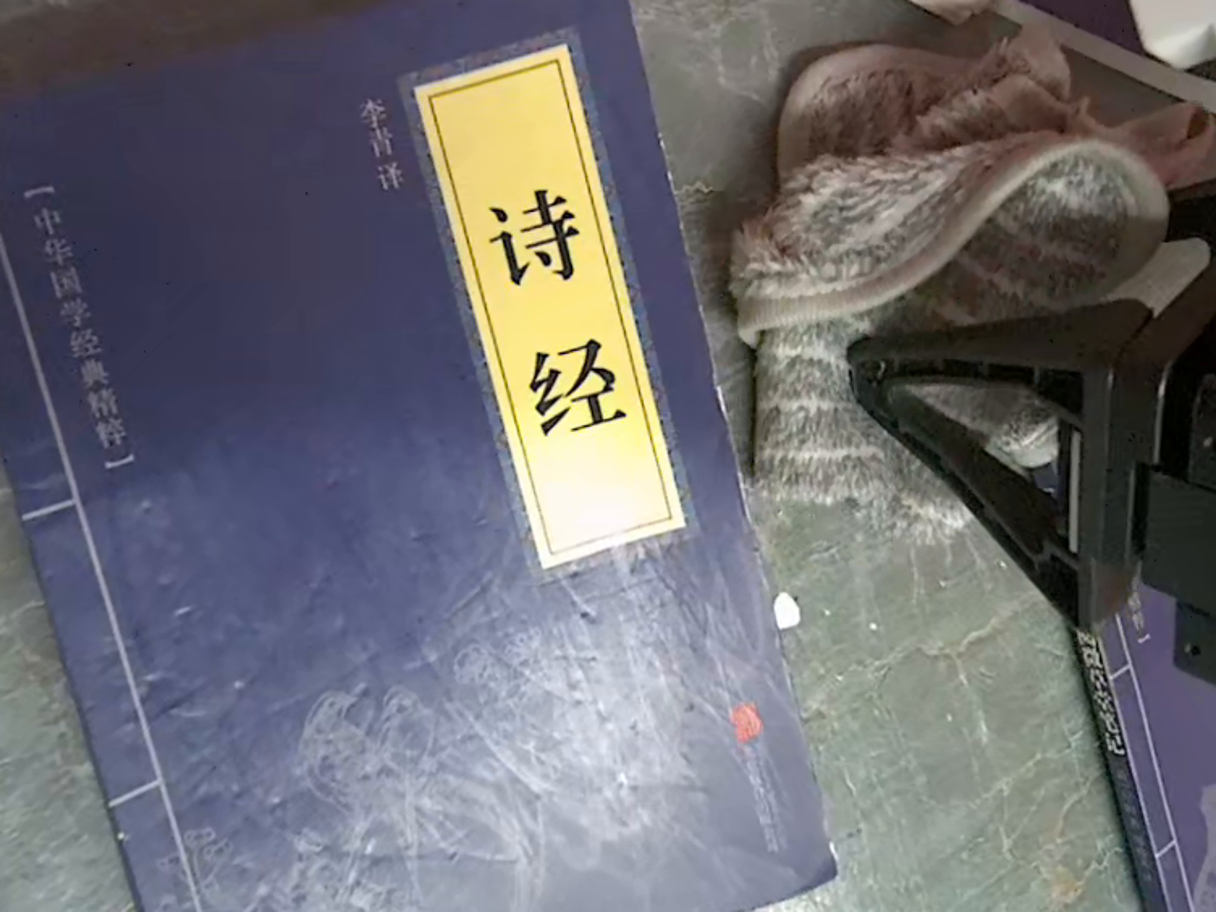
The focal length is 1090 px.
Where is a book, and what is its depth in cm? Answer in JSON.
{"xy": [316, 261], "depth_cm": 20.4}
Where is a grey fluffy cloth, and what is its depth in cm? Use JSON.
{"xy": [962, 199], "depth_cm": 26.4}
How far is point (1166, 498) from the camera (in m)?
0.218
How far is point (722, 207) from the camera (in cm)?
27.7
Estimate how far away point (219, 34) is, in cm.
22.9
